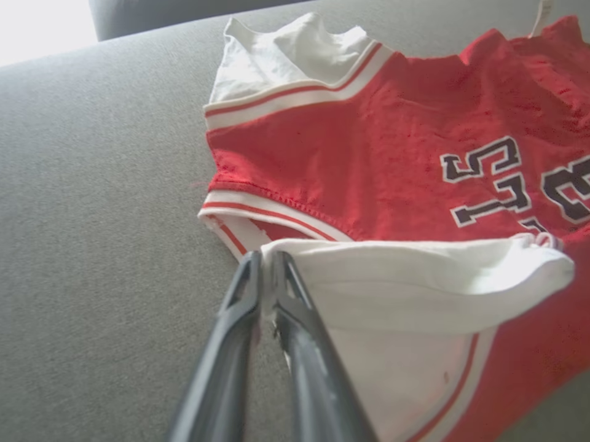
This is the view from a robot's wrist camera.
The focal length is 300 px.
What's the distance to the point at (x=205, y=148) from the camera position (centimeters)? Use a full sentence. The distance from the camera to the point at (x=205, y=148) is 20.2 centimeters.
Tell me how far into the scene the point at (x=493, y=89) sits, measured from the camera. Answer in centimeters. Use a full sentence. The depth of the point at (x=493, y=89) is 24.3 centimeters.
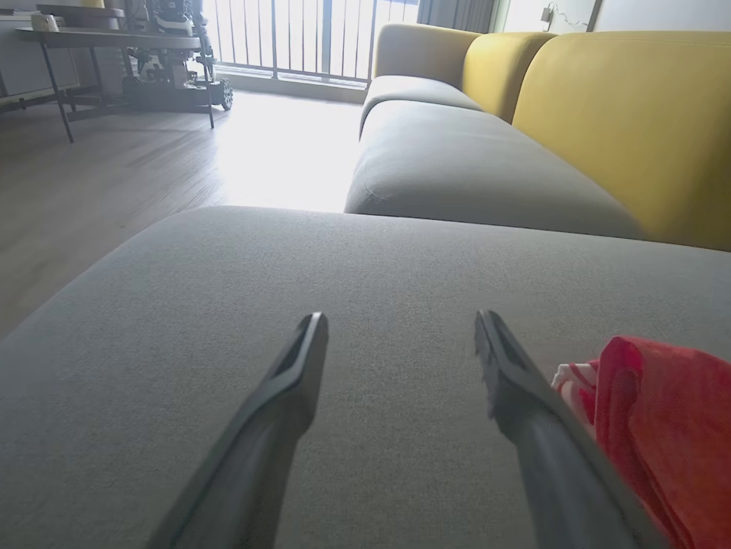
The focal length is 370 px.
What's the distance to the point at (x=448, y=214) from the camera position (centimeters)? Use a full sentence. The distance from the camera to the point at (x=448, y=214) is 65.3 centimeters.
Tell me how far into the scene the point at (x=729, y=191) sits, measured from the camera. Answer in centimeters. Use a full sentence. The depth of the point at (x=729, y=191) is 57.5 centimeters.
